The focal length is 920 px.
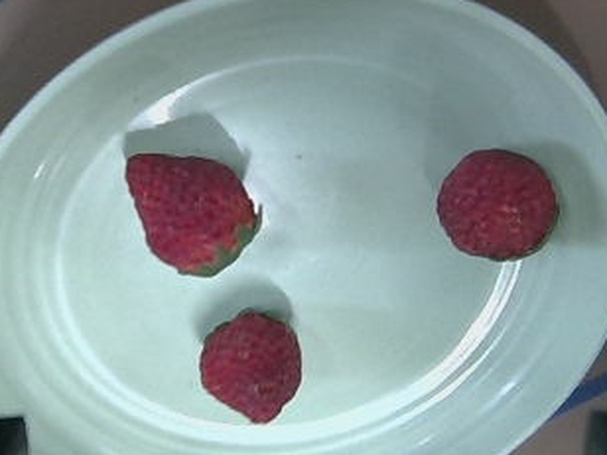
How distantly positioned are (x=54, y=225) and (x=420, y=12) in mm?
112

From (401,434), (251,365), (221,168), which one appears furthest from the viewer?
(401,434)

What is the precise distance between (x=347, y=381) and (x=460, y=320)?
4.2cm

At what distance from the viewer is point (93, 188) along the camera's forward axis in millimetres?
247

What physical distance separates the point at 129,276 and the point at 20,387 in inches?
1.85

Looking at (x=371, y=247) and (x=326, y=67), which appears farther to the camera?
(x=371, y=247)

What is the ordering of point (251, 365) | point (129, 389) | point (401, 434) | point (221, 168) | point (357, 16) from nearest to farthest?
1. point (357, 16)
2. point (221, 168)
3. point (251, 365)
4. point (129, 389)
5. point (401, 434)

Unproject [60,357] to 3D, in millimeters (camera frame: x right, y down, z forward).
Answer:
(-74, 40, 276)

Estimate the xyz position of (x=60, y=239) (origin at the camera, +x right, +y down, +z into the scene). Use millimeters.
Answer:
(-68, 3, 253)

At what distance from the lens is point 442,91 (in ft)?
0.822

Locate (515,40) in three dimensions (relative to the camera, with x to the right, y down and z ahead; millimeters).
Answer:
(53, -47, 233)

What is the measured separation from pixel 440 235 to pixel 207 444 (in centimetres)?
10.6

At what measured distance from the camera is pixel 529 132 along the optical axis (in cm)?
26.0

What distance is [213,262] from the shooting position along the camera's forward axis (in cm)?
24.4

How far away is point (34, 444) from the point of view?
28.0 cm

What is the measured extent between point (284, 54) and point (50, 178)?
0.227 feet

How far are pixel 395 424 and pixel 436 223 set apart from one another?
0.079 metres

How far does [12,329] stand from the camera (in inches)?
10.29

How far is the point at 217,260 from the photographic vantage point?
0.245 meters

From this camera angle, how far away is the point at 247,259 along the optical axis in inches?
10.88

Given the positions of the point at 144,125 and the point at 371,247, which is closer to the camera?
the point at 144,125

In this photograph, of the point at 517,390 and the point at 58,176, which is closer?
the point at 58,176

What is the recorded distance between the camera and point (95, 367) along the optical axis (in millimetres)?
284
